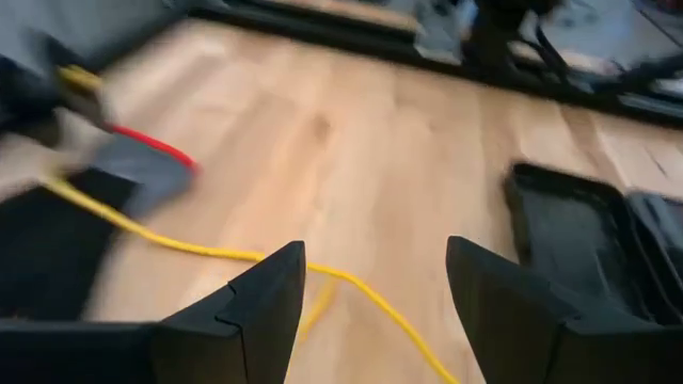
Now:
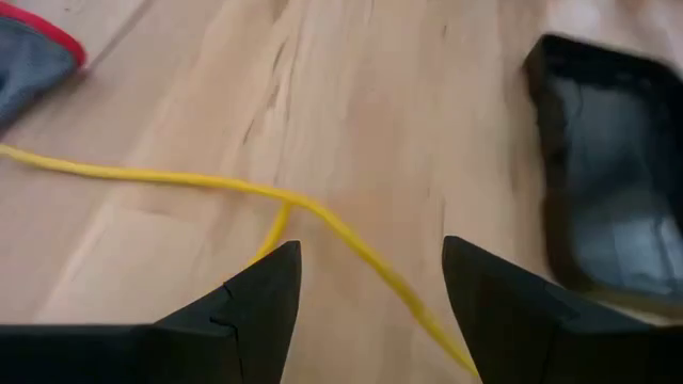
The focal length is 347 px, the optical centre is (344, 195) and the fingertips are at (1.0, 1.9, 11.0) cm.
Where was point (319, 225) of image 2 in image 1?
[355, 291]
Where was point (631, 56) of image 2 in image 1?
[582, 178]
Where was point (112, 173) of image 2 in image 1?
[207, 250]
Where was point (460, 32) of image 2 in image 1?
[453, 156]
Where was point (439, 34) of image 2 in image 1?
[438, 158]
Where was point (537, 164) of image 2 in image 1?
[514, 259]
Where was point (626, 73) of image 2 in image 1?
[581, 189]
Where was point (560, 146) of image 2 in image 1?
[528, 244]
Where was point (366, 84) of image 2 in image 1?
[387, 193]
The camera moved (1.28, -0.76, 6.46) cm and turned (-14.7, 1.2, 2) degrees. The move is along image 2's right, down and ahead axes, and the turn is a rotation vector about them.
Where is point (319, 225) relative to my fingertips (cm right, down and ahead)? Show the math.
In image 1: (355, 291)
Lens distortion: small
Corrected for the turn = (355, 291) rotated by (14.7, -1.2, -2) degrees = (349, 199)
Disparity in x = 349 - 319 = 30 px
Pixels from centre = 349 - 344 = 5 px
Depth = (focal length * move right - pixels from centre * move ahead) / disparity = (347 * 1.28 - 5 * 6.46) / 30 = (444.16 - 32.3) / 30 = 411.86 / 30 = 13.7 cm
Right of the camera = (x - centre x) * depth / focal length = (319 - 344) * 13.7 / 347 = -1.0 cm
Down from the camera = (y - centre y) * depth / focal length = (225 - 195) * 13.7 / 347 = 1.2 cm
From the fingertips = (right, down, depth) - fingertips = (-1.0, 1.2, 13.7) - (1.0, 1.9, 11.0) = (-2.0, -0.7, 2.7) cm
Between the fingers? no
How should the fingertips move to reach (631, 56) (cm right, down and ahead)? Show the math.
In image 1: (582, 178)
Lens distortion: small
Corrected for the turn = (582, 178) rotated by (14.7, -1.2, -2) degrees = (581, 78)
Disparity in x = 581 - 631 = -50 px
Pixels from centre = 581 - 344 = 237 px
Depth = (focal length * move right - pixels from centre * move ahead) / disparity = (347 * 1.28 - 237 * 6.46) / (-50) = (444.16 - 1531.02) / (-50) = -1086.86 / (-50) = 21.7 cm
Right of the camera ~ 18.2 cm
Down from the camera ~ -8.9 cm
From the fingertips = (right, down, depth) - fingertips = (18.2, -8.9, 21.7) - (1.0, 1.9, 11.0) = (17.2, -10.8, 10.7) cm
Between the fingers? no
